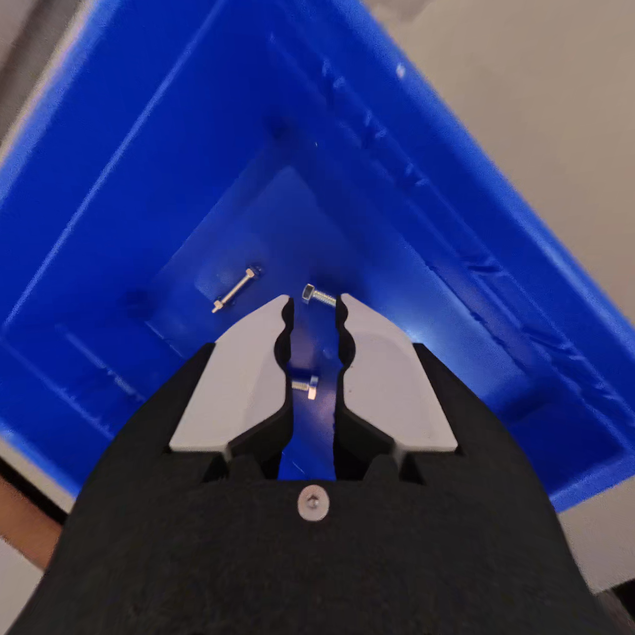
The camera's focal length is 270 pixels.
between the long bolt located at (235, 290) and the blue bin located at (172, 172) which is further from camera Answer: The long bolt is further away.
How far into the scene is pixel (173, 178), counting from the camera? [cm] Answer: Roughly 14.0 cm.
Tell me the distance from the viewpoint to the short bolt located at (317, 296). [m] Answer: 0.177 m from the camera.
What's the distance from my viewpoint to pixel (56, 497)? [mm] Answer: 271 mm or so.
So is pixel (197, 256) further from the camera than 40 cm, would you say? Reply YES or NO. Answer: NO
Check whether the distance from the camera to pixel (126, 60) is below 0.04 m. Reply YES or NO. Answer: NO
